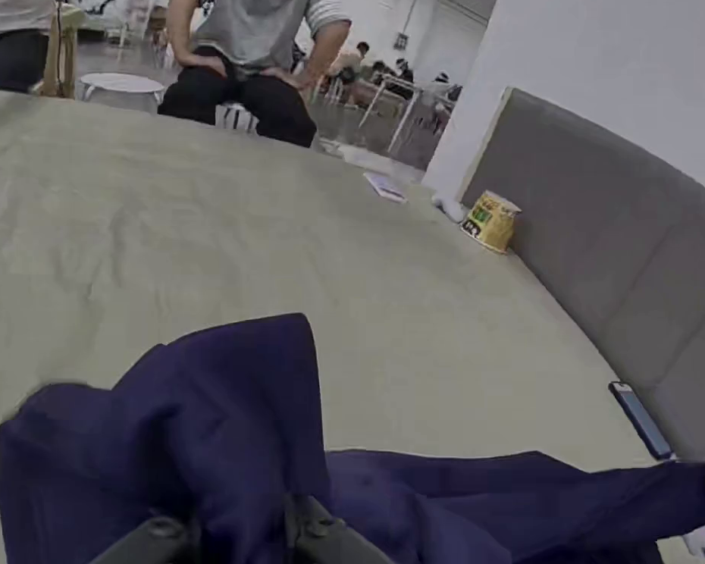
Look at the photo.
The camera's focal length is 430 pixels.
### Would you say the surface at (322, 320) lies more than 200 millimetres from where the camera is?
Yes.

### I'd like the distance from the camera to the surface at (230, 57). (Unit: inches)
52.1 inches.

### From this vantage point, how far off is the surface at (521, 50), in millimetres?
1271 millimetres.

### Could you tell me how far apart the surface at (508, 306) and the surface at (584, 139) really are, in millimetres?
487 millimetres.

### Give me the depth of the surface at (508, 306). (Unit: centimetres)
73.3 centimetres.

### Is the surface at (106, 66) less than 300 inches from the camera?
Yes.

